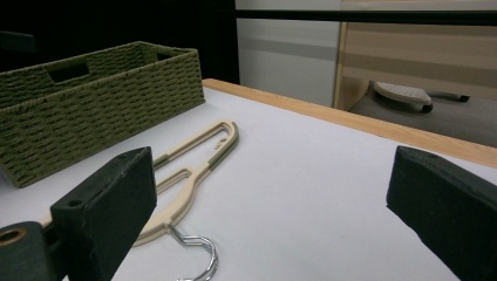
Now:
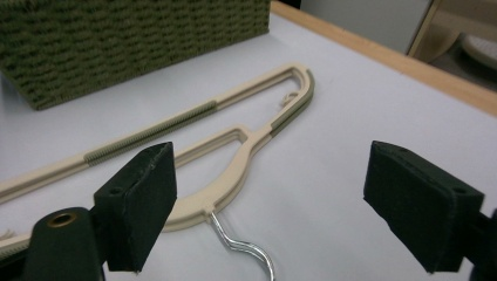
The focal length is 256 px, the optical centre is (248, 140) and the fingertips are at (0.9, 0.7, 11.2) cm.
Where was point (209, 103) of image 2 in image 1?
[162, 156]
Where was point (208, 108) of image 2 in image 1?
[162, 160]
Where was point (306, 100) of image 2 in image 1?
[233, 142]
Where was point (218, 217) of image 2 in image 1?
[175, 227]
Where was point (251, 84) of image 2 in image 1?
[193, 139]
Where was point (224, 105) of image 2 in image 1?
[174, 157]
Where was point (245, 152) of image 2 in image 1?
[191, 183]
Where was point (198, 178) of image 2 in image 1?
[158, 206]
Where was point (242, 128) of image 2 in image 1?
[187, 168]
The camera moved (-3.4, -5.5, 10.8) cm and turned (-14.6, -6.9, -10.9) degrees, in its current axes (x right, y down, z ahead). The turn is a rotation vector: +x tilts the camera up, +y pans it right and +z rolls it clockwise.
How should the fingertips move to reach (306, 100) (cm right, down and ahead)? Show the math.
In image 1: (233, 142)
Lens distortion: small
Without the rotation = (233, 142) rotated by (14.6, 6.9, 10.9) degrees = (270, 76)
Shift in x = 270 - 306 = -36 px
Pixels from centre = 270 - 248 = 22 px
Depth = (focal length * move right - pixels from centre * move ahead) / shift = (256 * (-3.4) - 22 * 10.8) / (-36) = (-870.4 - 237.6) / (-36) = -1108 / (-36) = 30.8 cm
Right of the camera ≈ 7.1 cm
Down from the camera ≈ -4.9 cm
From the fingertips = (right, down, depth) - fingertips = (7.1, -4.9, 30.8) - (0.9, 0.7, 11.2) = (6.2, -5.6, 19.6) cm
Is that point where the fingertips would close? no
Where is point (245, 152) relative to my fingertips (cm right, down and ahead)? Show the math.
In image 1: (191, 183)
Lens distortion: small
Without the rotation = (191, 183) rotated by (14.6, 6.9, 10.9) degrees = (222, 109)
Shift in y = 109 - 152 = -43 px
Pixels from centre = 109 - 140 = -31 px
Depth = (focal length * move down - pixels from centre * move ahead) / shift = (256 * (-5.5) - (-31) * 10.8) / (-43) = (-1408 - (-334.8)) / (-43) = -1073.2 / (-43) = 25.0 cm
Right of the camera = (x - centre x) * depth / focal length = (245 - 248) * 25.0 / 256 = -0.3 cm
Down from the camera = (y - centre y) * depth / focal length = (152 - 140) * 25.0 / 256 = 1.2 cm
From the fingertips = (right, down, depth) - fingertips = (-0.3, 1.2, 25.0) - (0.9, 0.7, 11.2) = (-1.2, 0.5, 13.8) cm
Is that point where the fingertips would close? no
